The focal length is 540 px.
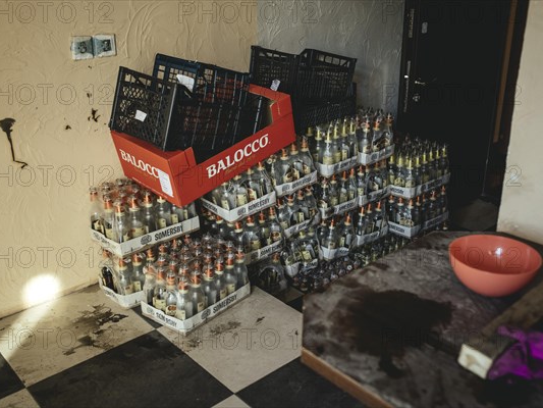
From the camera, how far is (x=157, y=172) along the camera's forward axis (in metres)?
2.69

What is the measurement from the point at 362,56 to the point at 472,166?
1.49 metres

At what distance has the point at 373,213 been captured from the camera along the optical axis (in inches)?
146

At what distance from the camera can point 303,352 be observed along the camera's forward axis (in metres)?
1.48

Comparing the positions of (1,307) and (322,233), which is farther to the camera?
(322,233)

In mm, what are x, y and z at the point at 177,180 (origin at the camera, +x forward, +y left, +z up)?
(2611, 448, 115)

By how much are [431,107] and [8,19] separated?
3.28 metres

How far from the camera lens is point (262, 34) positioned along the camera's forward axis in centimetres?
364

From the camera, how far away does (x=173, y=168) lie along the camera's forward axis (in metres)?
2.57

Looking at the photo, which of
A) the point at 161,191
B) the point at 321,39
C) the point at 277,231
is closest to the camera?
the point at 161,191

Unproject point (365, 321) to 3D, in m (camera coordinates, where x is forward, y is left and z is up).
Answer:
(1.55, -0.27, -0.33)

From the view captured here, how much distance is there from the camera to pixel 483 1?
435 cm

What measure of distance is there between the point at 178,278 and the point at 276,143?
913 mm

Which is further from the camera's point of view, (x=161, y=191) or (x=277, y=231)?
(x=277, y=231)

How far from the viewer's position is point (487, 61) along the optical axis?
4.60 m

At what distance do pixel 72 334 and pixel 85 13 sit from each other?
1.67 m

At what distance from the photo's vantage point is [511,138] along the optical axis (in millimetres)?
2277

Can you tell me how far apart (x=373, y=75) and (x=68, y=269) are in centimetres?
285

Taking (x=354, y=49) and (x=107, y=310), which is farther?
(x=354, y=49)

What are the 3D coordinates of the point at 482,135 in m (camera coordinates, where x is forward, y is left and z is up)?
(4.88, -1.90, 0.62)

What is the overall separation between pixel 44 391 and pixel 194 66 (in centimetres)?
170

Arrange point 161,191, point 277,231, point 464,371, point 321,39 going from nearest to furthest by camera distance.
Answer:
1. point 464,371
2. point 161,191
3. point 277,231
4. point 321,39

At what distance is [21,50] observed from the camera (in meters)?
2.73
